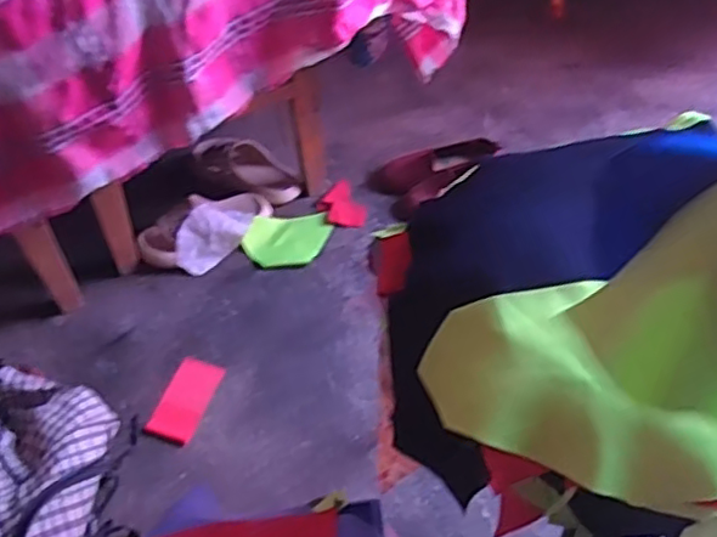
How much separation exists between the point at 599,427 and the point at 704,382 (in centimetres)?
11.1

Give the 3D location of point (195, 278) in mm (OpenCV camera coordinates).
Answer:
(-255, 16, 1137)

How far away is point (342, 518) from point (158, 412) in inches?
18.42

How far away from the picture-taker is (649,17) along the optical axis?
6.055 ft

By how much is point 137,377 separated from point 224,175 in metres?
0.383

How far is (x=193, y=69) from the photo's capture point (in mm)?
837

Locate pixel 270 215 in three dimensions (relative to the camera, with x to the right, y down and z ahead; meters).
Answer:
(-0.149, -0.089, 1.230)

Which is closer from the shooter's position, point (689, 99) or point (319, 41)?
point (319, 41)

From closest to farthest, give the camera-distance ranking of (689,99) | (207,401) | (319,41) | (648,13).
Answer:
(319,41) → (207,401) → (689,99) → (648,13)

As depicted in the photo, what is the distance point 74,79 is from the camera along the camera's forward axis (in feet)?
2.540

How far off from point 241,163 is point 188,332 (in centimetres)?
34.6

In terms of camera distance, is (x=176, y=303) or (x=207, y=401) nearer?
(x=207, y=401)

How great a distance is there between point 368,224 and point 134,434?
1.681 feet

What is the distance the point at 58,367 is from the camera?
1021 mm

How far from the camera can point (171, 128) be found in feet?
2.934

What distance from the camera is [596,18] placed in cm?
184.9

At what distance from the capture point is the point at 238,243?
1.169 meters

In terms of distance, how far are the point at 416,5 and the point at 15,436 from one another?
0.765 meters

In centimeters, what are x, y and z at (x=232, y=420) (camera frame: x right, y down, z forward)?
(-16.8, 20.4, 97.4)

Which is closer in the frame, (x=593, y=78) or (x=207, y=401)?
(x=207, y=401)

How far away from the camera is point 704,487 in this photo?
463mm

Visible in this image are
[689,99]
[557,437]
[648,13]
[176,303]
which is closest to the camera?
[557,437]

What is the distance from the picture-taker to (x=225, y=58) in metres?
0.892
